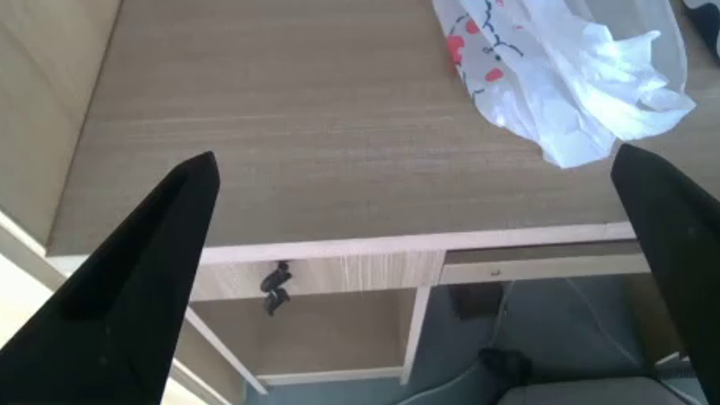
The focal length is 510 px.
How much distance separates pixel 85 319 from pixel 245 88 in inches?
16.46

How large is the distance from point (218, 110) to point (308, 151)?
0.312ft

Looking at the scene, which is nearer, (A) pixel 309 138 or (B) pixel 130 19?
(A) pixel 309 138

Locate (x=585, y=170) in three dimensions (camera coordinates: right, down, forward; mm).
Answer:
(187, -26, 425)

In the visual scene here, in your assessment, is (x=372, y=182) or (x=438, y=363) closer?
(x=372, y=182)

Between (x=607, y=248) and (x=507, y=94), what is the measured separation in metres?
0.189

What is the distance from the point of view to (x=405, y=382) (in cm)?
98.0

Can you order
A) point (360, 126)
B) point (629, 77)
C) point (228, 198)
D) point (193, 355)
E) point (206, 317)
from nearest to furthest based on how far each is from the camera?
point (629, 77) < point (228, 198) < point (360, 126) < point (206, 317) < point (193, 355)

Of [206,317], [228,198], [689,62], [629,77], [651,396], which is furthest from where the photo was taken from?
[651,396]

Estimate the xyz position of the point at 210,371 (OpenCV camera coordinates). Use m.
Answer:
(-0.225, 0.256, 0.794)

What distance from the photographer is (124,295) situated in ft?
0.284

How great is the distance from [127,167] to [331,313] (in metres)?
0.609

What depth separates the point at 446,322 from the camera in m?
1.064

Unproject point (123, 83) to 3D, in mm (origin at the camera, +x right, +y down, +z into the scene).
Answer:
(-220, -110, 481)

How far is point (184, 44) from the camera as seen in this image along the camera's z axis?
1.668 ft

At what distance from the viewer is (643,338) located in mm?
1025

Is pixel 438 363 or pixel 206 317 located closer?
pixel 206 317

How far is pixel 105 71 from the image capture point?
0.490 metres

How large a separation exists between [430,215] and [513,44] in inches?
5.89

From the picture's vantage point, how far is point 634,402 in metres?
0.956

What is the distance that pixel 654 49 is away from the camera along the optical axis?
1.509 feet

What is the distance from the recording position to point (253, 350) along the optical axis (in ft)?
2.985

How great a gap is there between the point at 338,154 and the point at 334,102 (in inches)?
2.31
